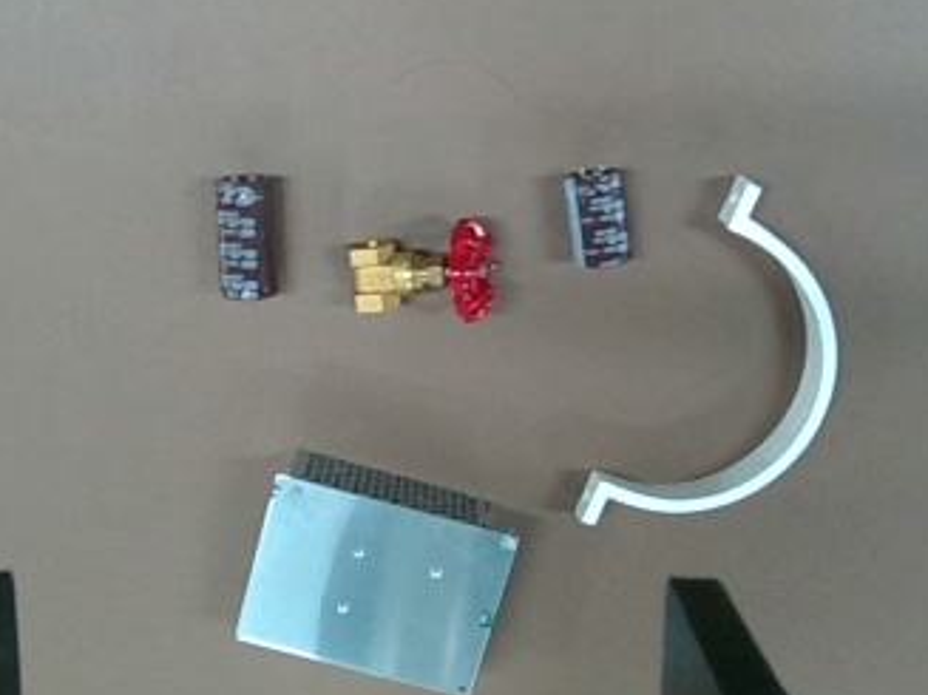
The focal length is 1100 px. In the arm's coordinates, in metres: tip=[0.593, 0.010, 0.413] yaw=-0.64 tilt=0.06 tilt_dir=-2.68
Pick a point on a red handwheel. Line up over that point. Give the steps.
Red handwheel: pixel (472, 265)
Spot straight below the gripper: (411, 228)
Error right in the image: about 0.031 m
Error up in the image: about -0.013 m
Image right, in the arm's axes = (cos(yaw), sin(yaw)) = (cos(-0.64), sin(-0.64)) = (0.802, -0.597)
Image up, in the arm's axes = (-sin(yaw), cos(yaw)) = (0.597, 0.802)
Move = error right * image right + error up * image up = 0.031 * (0.802, -0.597) + (-0.013) * (0.597, 0.802) = (0.017, -0.029) m
Target = tip + move = (0.593, 0.010) + (0.017, -0.029) = (0.610, -0.019) m
Length of the move = sqrt(0.017^2 + (-0.029)^2) = 0.034 m
Lined up before moving (within 0.02 m)? 0.034 >= 0.02, so no
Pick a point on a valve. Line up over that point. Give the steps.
Valve: pixel (390, 273)
Spot straight below the gripper: (411, 228)
Error right in the image: about -0.011 m
Error up in the image: about -0.019 m
Image right, in the arm's axes = (cos(yaw), sin(yaw)) = (cos(-0.64), sin(-0.64)) = (0.802, -0.597)
Image up, in the arm's axes = (-sin(yaw), cos(yaw)) = (0.597, 0.802)
Move = error right * image right + error up * image up = -0.011 * (0.802, -0.597) + (-0.019) * (0.597, 0.802) = (-0.020, -0.009) m
Target = tip + move = (0.593, 0.010) + (-0.020, -0.009) = (0.573, 0.001) m
Length of the move = sqrt((-0.020)^2 + (-0.009)^2) = 0.022 m
Lined up before moving (within 0.02 m)? 0.022 >= 0.02, so no
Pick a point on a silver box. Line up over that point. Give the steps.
Silver box: pixel (378, 577)
Spot straight below the gripper: (411, 228)
Error right in the image: about -0.019 m
Error up in the image: about -0.180 m
Image right, in the arm's axes = (cos(yaw), sin(yaw)) = (cos(-0.64), sin(-0.64)) = (0.802, -0.597)
Image up, in the arm's axes = (-sin(yaw), cos(yaw)) = (0.597, 0.802)
Move = error right * image right + error up * image up = -0.019 * (0.802, -0.597) + (-0.180) * (0.597, 0.802) = (-0.123, -0.133) m
Target = tip + move = (0.593, 0.010) + (-0.123, -0.133) = (0.470, -0.123) m
Length of the move = sqrt((-0.123)^2 + (-0.133)^2) = 0.181 m
Lined up before moving (within 0.02 m)? 0.181 >= 0.02, so no
